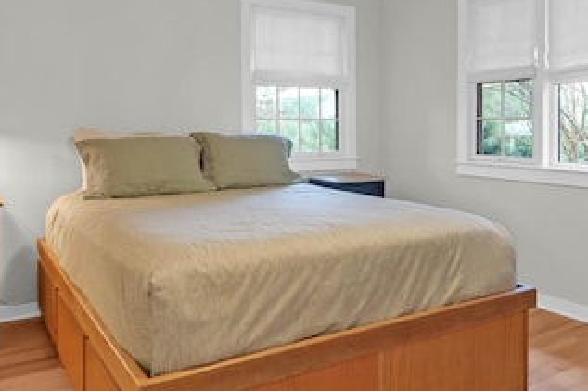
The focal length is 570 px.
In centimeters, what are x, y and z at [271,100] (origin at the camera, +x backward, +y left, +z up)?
(-443, 17, 76)

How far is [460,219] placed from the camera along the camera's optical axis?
2.36 m

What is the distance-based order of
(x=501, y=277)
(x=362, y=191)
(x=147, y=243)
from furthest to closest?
(x=362, y=191) → (x=501, y=277) → (x=147, y=243)

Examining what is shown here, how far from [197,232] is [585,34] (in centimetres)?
271

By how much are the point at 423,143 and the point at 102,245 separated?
3043 millimetres

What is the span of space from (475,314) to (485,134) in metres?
2.23

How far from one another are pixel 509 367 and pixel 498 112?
217 centimetres

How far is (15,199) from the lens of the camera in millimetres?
3516

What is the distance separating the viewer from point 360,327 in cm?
202

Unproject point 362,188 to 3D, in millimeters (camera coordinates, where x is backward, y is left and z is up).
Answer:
(-4235, -516, 68)

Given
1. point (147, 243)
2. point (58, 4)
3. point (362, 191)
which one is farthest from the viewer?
point (362, 191)

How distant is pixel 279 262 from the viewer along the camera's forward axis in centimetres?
185

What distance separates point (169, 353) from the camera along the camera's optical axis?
167 centimetres

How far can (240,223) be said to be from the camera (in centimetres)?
223

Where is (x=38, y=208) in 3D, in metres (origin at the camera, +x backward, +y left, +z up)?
(-3.59, 1.57, -0.07)

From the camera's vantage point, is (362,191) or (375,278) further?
(362,191)

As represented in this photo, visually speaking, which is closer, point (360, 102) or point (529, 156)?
point (529, 156)

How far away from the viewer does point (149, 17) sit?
380 cm

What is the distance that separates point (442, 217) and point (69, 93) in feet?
8.17

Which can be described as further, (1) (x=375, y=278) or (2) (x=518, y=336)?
(2) (x=518, y=336)

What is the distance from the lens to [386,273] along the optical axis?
2.07 metres

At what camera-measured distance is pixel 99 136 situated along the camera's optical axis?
136 inches

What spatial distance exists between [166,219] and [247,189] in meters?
1.03
